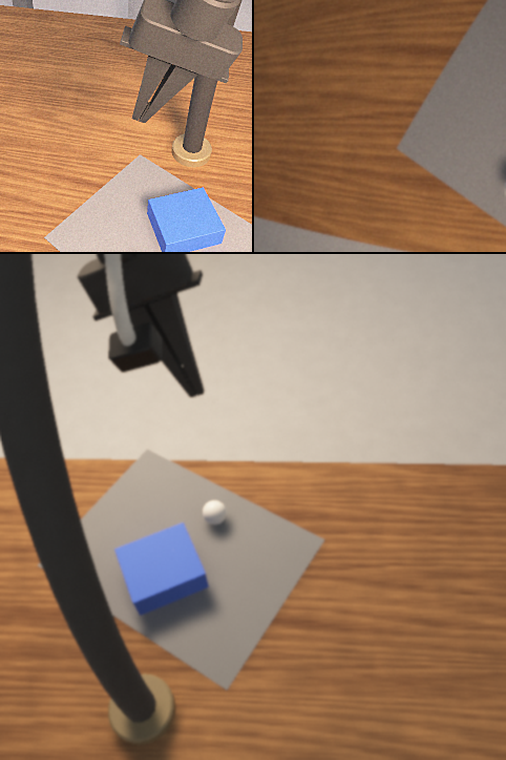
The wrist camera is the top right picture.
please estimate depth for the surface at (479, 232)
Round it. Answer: 0.43 m
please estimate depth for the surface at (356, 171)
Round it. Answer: 0.52 m
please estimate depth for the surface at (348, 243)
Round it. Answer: 1.39 m
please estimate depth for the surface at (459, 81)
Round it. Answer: 0.44 m
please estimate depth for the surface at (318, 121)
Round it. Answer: 0.55 m
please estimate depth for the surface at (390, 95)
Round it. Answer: 0.49 m
